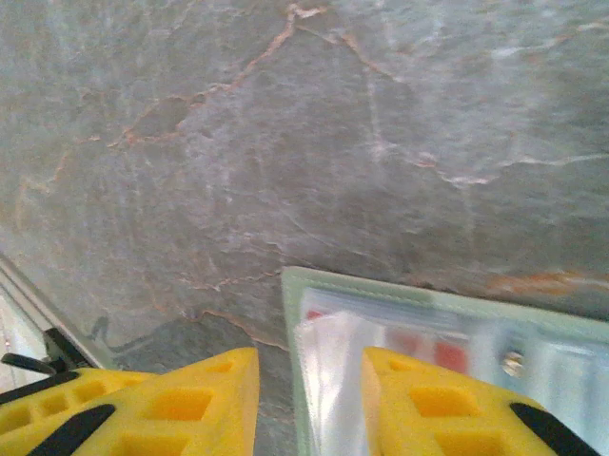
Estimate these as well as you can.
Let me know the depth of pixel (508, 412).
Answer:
61 mm
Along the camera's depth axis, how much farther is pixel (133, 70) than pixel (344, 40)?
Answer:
74 mm
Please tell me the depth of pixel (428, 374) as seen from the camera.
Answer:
75 mm
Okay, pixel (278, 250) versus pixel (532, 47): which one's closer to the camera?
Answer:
pixel (532, 47)
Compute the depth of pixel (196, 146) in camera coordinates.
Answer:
167 mm
